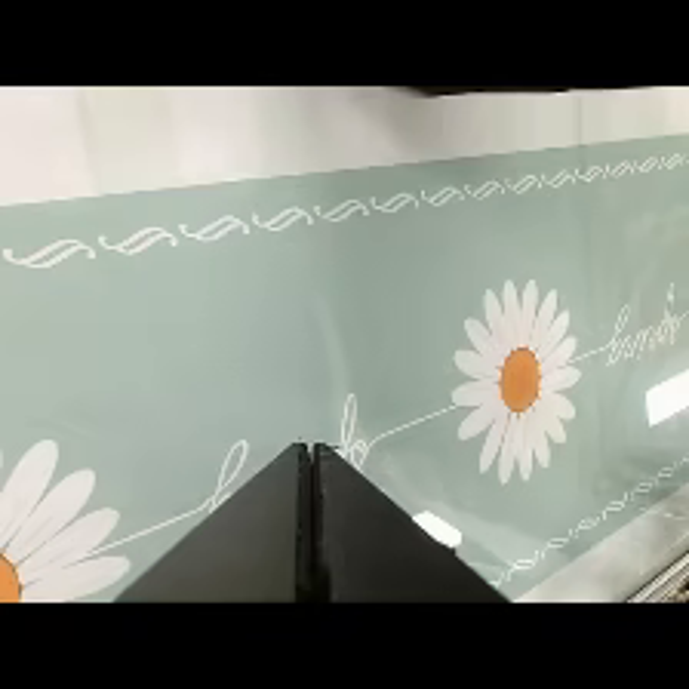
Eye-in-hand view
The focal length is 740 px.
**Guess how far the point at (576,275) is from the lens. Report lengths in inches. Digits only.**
18.8

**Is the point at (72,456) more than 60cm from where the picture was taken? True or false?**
False.

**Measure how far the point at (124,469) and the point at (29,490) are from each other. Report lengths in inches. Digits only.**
1.5

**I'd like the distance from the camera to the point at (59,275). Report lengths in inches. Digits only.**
10.7

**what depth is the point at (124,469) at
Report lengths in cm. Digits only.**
29.3

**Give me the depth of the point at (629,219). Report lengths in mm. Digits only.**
512

